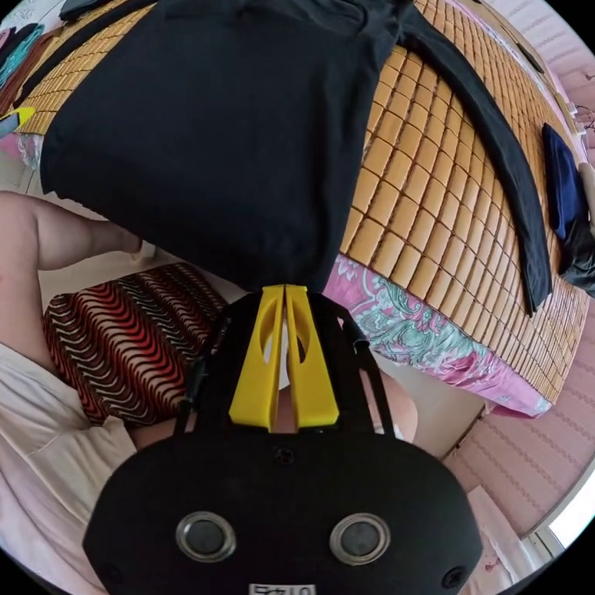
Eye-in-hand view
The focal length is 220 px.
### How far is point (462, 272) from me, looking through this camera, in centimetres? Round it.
about 22 cm

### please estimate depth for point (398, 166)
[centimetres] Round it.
about 19 cm

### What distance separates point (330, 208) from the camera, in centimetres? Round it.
about 18 cm

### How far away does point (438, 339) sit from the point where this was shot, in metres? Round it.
about 0.24 m

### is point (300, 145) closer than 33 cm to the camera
yes

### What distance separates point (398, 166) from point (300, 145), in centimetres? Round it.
about 11 cm

